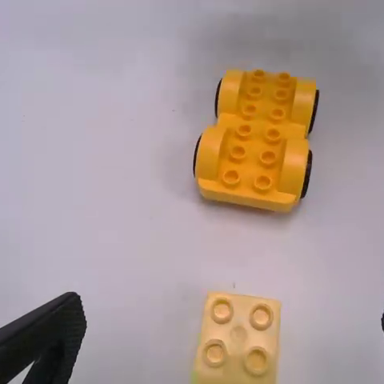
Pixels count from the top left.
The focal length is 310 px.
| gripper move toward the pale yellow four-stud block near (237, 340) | Right 0.1 centimeters / down 3.2 centimeters / forward 1.5 centimeters. |
